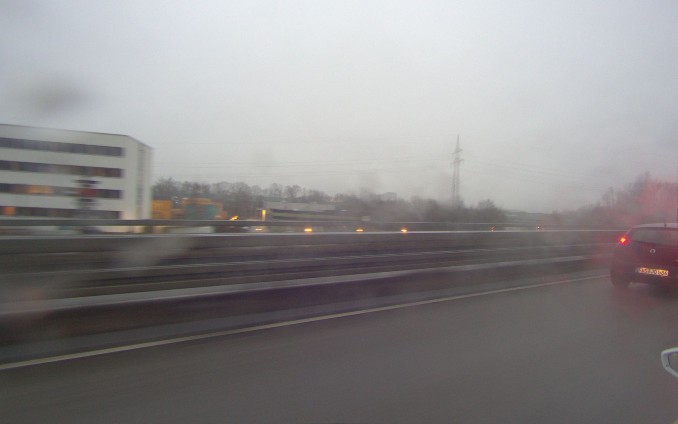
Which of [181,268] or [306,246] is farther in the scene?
[306,246]

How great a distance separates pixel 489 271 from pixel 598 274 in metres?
2.19

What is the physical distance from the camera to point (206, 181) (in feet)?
165

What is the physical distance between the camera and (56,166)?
54338 mm

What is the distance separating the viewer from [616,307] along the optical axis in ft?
20.8

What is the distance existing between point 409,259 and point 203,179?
158 feet

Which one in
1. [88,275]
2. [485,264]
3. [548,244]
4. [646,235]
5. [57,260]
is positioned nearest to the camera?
[88,275]

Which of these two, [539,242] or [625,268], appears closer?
[625,268]

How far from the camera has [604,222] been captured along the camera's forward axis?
6723 millimetres

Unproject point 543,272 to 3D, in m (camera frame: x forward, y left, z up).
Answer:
(8.91, -5.16, -1.43)

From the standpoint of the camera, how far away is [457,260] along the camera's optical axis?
26.1 feet

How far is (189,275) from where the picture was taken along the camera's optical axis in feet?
16.6

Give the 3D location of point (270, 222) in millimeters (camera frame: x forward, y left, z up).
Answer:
(13719, 2794, -316)

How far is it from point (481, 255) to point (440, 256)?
4.33 ft

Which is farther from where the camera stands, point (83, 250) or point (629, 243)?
point (629, 243)

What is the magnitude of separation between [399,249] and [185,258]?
4450mm

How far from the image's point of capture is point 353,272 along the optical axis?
6931mm

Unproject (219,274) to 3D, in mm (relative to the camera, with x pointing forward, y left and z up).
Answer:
(5276, 1851, -866)

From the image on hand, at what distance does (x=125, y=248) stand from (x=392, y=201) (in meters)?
51.2

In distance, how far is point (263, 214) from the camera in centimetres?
1348

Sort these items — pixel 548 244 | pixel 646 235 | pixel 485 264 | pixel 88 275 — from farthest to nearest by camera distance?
1. pixel 548 244
2. pixel 485 264
3. pixel 646 235
4. pixel 88 275

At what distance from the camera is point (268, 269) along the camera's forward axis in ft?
18.8

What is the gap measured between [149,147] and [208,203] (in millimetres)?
14989
